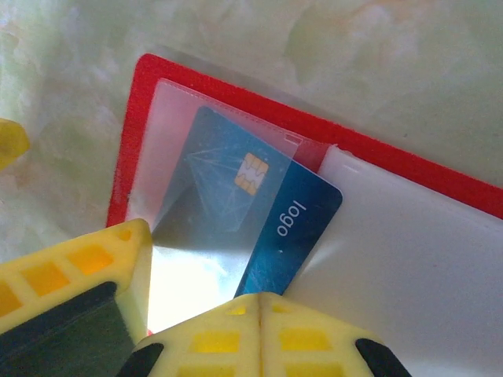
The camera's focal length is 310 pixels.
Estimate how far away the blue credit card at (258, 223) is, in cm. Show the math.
Actual size ≈ 5.4 cm
Endpoints: (175, 170), (307, 254)
Size in the image = √((307 − 175)² + (254 − 170)²) = 156 px
Depth = focal length × actual size / size in the image = 310 × 5.4 / 156 = 10.7 cm
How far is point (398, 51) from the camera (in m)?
0.08
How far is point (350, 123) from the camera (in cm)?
8.6
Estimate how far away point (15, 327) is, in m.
0.06
